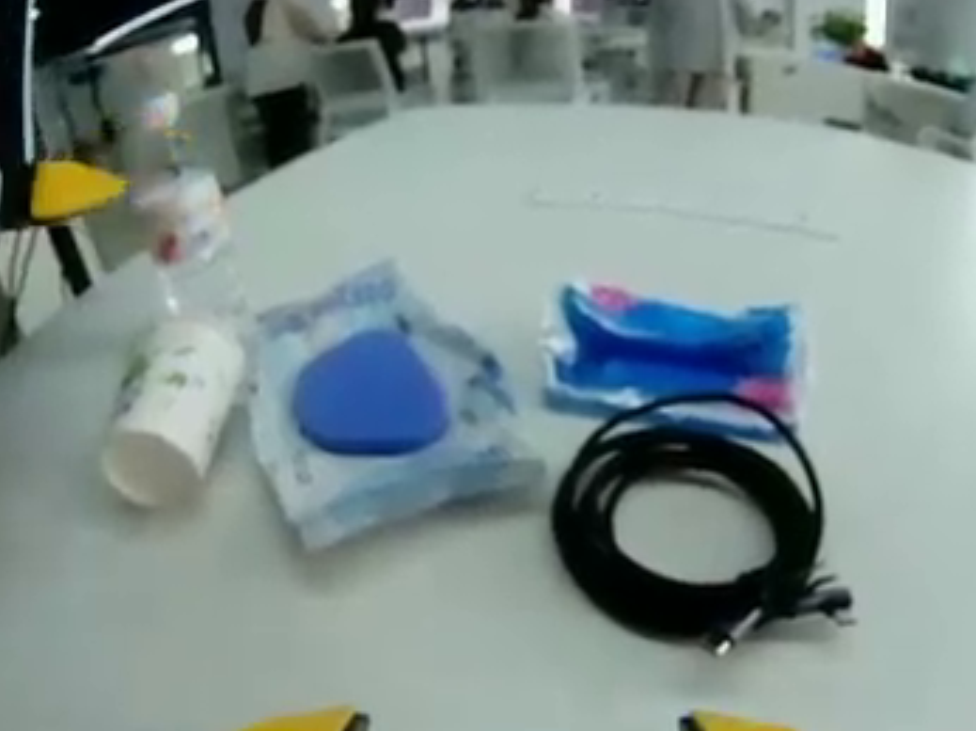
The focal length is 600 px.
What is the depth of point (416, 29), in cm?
285.6
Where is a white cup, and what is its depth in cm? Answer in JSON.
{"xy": [187, 365], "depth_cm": 25.9}
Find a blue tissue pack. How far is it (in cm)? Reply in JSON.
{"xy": [351, 489], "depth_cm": 24.6}
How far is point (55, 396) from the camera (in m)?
0.361
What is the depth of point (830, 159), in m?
0.664
